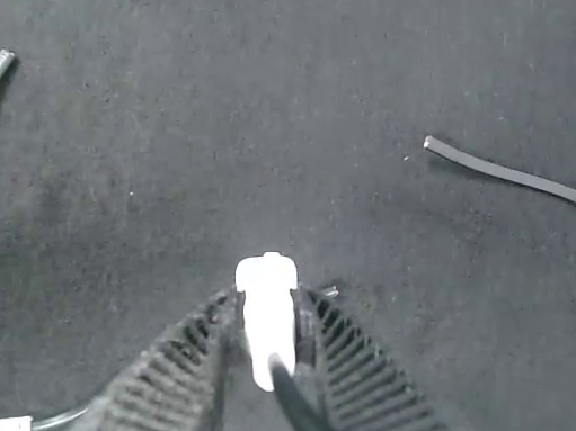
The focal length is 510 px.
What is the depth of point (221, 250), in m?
0.200
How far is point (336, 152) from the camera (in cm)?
20.3
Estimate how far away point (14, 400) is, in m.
0.195
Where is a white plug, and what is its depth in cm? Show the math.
Position in the image: (265, 278)
Endpoints: (245, 321), (294, 321)
Size in pixels = 294 − 245 = 49 px
True size ≈ 1.2 cm
Depth = focal length × true size ÷ size in pixels = 510 × 1.2 ÷ 49 = 12.5 cm
